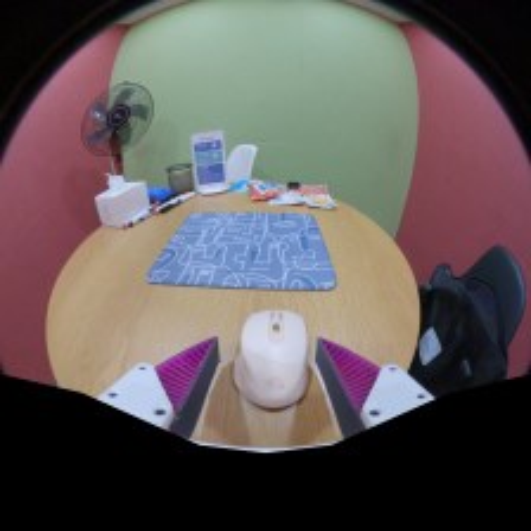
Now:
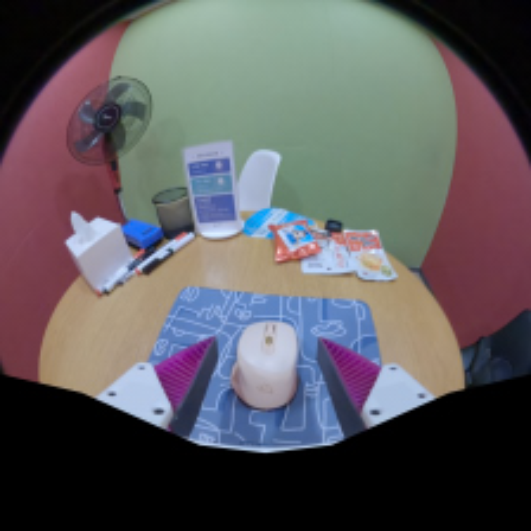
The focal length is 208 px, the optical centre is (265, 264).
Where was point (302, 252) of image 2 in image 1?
[268, 194]
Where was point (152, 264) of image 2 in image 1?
[167, 207]
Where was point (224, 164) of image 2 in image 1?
[217, 144]
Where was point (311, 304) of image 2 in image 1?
[274, 215]
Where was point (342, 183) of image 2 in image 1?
[311, 171]
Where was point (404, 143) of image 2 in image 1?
[365, 133]
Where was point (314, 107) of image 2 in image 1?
[285, 109]
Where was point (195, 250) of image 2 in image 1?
[196, 201]
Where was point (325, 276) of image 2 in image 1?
[285, 206]
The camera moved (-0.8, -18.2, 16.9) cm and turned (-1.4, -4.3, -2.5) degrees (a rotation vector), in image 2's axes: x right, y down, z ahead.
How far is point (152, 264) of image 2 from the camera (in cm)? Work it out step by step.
Match in image 1: (167, 207)
Lens distortion: too large to triangulate
Depth ≈ 35.7 cm
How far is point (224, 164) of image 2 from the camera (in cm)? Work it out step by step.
Match in image 1: (217, 144)
Lens distortion: too large to triangulate
Depth ≈ 36.0 cm
